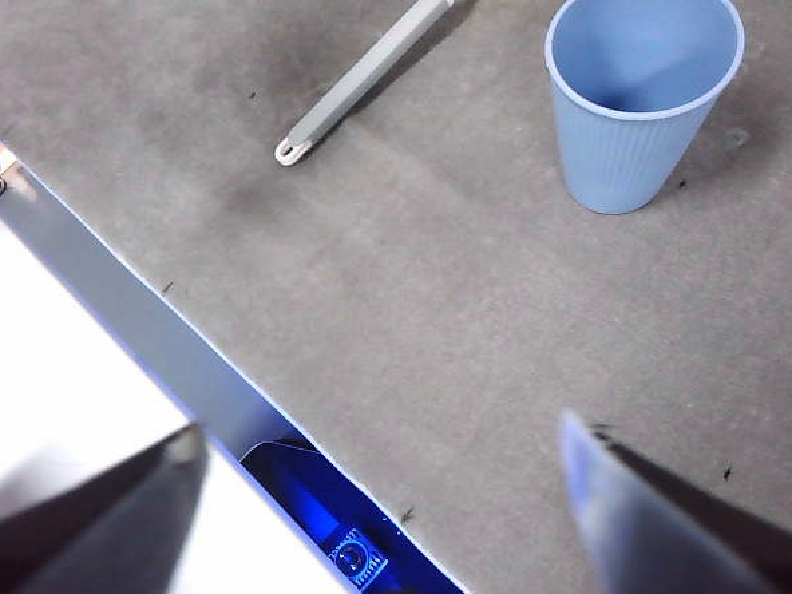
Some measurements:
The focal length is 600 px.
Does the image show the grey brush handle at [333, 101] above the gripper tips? yes
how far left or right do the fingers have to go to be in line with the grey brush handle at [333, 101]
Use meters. left 0.038 meters
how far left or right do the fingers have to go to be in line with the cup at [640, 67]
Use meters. right 0.133 meters
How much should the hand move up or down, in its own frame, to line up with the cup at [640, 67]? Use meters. up 0.081 meters
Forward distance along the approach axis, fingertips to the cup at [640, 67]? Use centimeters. 23.3 centimeters
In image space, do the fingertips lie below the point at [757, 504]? no
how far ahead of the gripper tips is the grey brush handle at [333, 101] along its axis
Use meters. 0.327 meters
